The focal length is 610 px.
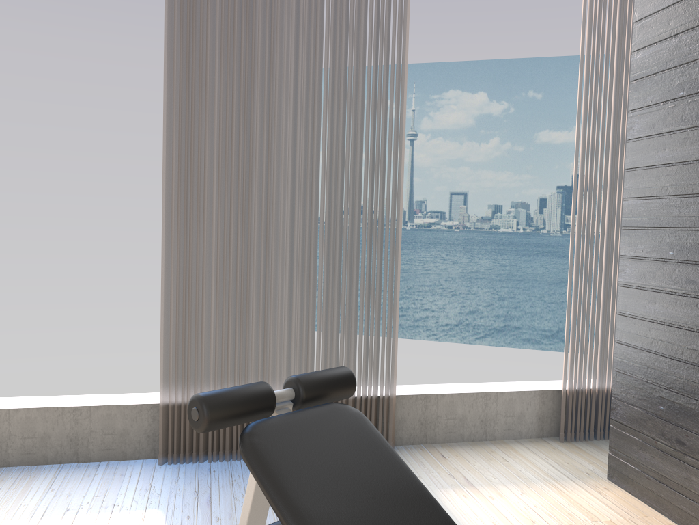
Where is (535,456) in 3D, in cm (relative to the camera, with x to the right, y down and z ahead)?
(92, 96, 300)

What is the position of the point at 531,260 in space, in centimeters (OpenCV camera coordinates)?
(925, -12, 3080)

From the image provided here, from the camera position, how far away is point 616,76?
3.15m

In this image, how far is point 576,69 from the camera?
97.6ft

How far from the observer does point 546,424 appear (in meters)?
3.26

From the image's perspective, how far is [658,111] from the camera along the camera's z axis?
2.47 m

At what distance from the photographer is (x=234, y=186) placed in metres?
2.74

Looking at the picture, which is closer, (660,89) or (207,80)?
(660,89)

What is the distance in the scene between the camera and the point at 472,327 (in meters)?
31.8

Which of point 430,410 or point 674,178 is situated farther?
point 430,410

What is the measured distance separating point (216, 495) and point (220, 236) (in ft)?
3.61

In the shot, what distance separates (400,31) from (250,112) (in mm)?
817

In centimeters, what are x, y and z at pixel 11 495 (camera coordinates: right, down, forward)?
(-134, 92, 240)

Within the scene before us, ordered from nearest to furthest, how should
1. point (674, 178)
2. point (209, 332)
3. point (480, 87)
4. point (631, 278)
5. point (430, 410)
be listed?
point (674, 178), point (631, 278), point (209, 332), point (430, 410), point (480, 87)

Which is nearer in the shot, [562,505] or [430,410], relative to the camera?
[562,505]

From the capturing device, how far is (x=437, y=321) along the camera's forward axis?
32349mm

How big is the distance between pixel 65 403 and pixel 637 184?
271cm

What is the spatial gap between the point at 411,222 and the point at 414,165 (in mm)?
3020

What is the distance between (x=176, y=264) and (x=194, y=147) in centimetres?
53

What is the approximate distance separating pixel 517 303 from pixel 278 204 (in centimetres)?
2976

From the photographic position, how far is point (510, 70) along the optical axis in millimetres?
30628

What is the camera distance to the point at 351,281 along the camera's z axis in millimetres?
2932

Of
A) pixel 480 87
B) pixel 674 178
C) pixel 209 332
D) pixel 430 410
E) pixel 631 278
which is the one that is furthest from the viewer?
pixel 480 87
